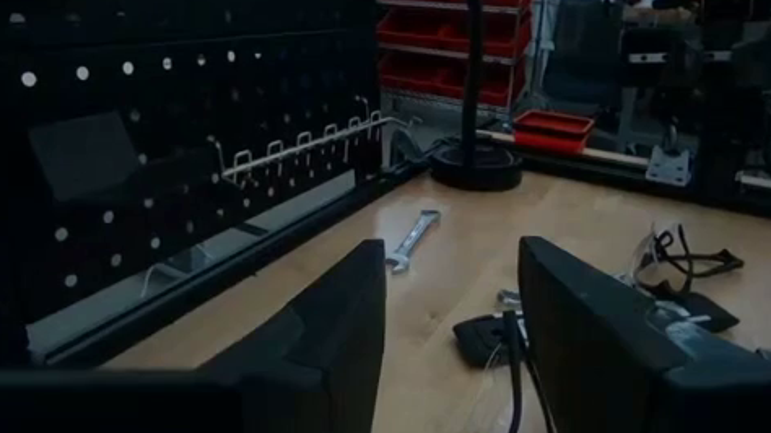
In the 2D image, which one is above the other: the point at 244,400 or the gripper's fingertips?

the gripper's fingertips

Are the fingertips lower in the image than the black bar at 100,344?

no

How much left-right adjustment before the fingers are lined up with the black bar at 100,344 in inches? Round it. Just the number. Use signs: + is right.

-8

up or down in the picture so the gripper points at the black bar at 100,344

down

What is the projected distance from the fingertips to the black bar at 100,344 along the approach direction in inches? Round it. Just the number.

7

